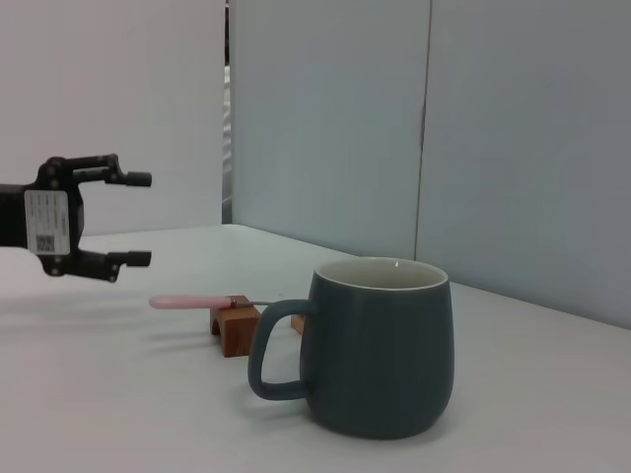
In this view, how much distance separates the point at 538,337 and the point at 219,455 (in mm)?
317

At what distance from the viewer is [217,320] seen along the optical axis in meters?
0.469

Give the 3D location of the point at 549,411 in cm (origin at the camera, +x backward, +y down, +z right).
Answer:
(-37.8, 10.9, 14.3)

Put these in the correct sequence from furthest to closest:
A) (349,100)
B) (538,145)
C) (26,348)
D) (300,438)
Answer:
(349,100)
(538,145)
(26,348)
(300,438)

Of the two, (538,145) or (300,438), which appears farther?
(538,145)

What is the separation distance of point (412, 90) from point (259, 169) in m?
0.324

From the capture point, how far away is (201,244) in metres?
0.838

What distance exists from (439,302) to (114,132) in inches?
26.26

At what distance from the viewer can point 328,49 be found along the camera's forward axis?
2.644ft

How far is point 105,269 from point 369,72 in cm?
43.0

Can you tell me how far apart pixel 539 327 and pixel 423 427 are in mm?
252

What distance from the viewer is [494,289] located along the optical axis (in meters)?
0.658

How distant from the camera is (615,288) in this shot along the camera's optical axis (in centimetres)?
56.2

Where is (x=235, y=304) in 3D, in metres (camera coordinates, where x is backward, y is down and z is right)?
(-0.461, 0.052, -0.067)

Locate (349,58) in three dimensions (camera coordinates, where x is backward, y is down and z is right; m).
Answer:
(-0.780, -0.234, 0.036)

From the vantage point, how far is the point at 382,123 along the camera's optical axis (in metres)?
0.752

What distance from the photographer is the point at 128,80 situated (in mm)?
858

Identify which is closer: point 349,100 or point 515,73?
point 515,73

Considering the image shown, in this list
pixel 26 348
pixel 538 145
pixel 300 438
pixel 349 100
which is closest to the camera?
pixel 300 438

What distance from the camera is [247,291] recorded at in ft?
2.018

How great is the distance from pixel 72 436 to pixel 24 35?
24.40 inches

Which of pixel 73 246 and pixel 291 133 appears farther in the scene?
pixel 291 133

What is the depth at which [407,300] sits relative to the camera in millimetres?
319
